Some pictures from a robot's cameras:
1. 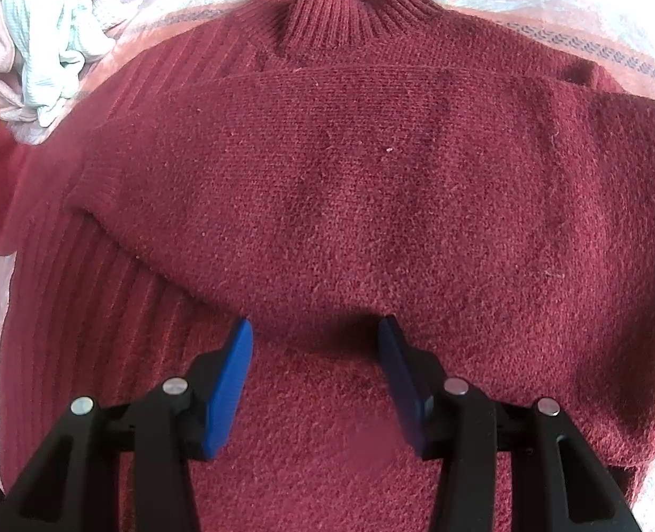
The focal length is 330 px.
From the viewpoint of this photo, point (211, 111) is 17.0 centimetres away.
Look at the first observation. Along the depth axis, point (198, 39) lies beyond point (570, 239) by 9.4 centimetres.
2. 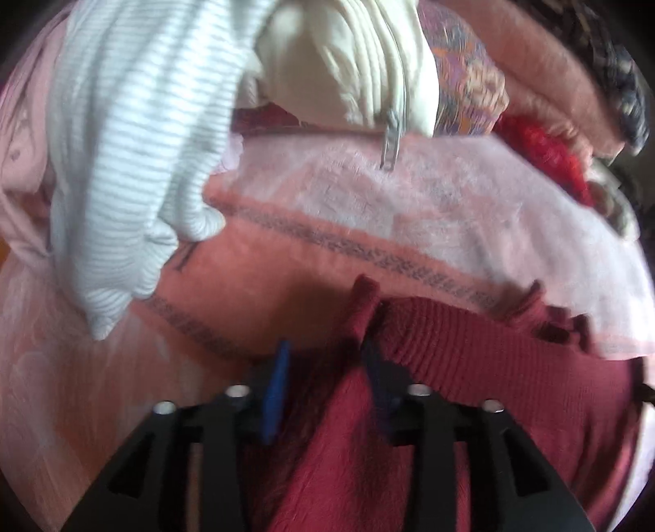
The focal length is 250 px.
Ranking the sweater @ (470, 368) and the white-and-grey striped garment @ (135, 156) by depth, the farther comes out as the sweater.
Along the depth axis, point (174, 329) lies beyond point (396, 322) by 3.8 centimetres.
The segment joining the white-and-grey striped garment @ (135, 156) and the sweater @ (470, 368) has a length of 19.6 centimetres.
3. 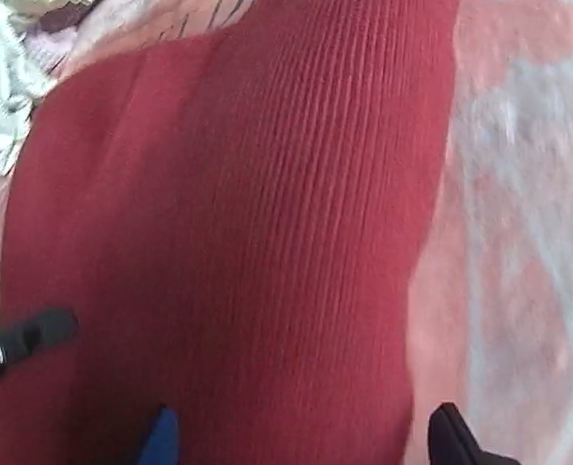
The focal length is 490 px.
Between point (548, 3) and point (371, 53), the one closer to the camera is point (371, 53).
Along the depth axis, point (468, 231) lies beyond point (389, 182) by 3.0 centimetres.
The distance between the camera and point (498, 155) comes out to 16.1 centimetres.
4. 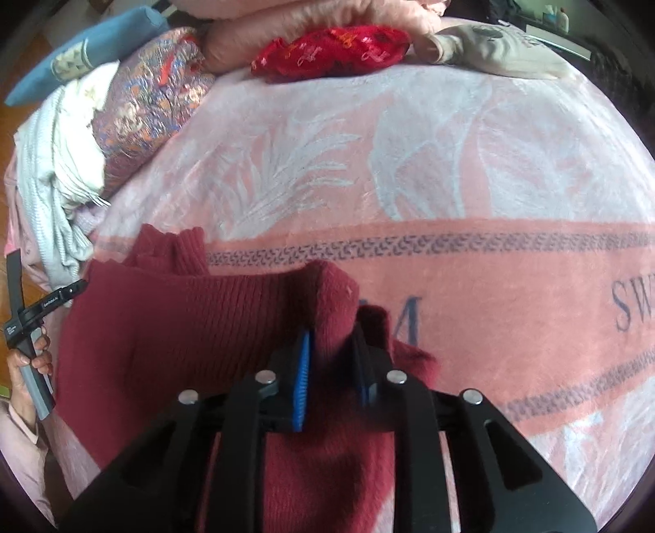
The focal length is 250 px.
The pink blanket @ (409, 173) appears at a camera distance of 18.3 centimetres.
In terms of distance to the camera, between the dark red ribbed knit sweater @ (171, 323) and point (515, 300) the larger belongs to the dark red ribbed knit sweater @ (171, 323).
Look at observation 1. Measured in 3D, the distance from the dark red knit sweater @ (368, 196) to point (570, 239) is 8.9 centimetres.
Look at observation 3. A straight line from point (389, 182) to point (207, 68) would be 11.7 centimetres long.
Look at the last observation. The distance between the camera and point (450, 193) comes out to 16.5 centimetres.
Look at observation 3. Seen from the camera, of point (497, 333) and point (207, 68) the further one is point (207, 68).
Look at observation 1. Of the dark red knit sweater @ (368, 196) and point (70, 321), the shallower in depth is the dark red knit sweater @ (368, 196).
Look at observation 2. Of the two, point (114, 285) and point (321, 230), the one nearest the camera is point (114, 285).
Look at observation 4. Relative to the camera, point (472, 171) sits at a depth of 16.7 centimetres.
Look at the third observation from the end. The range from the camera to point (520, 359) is 11.7 centimetres.
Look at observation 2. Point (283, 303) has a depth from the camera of 16.7 centimetres.
